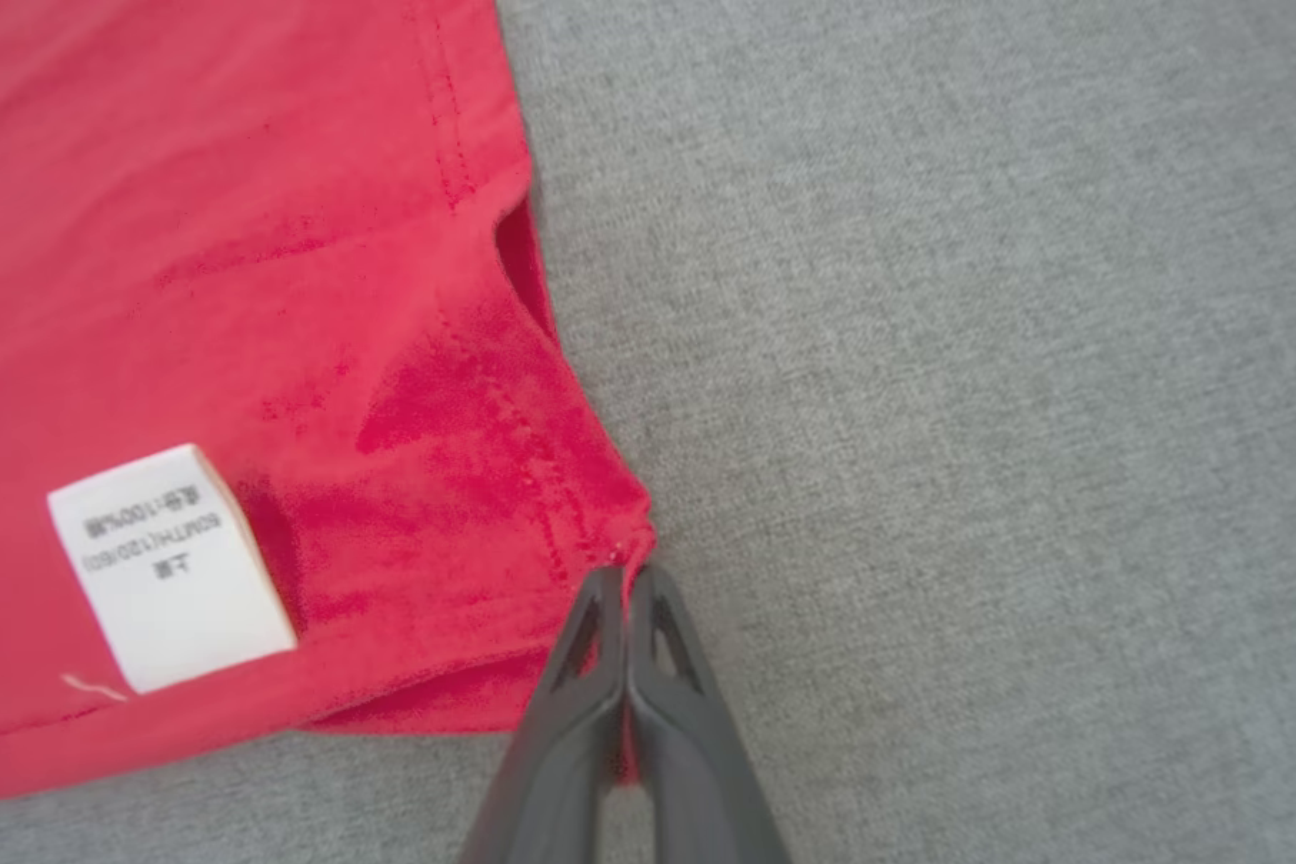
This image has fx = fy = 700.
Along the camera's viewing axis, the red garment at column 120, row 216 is 0.13 m out.
